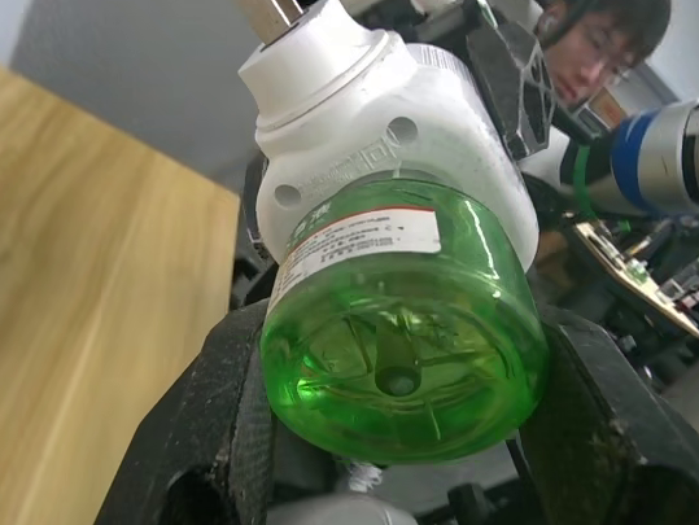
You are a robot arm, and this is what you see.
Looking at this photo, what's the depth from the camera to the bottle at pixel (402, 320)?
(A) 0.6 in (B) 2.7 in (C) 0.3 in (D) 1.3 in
B
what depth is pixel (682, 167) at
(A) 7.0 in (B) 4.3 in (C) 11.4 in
C
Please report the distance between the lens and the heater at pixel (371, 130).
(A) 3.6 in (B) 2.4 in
A
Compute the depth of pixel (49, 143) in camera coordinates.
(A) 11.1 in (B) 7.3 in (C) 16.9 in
C
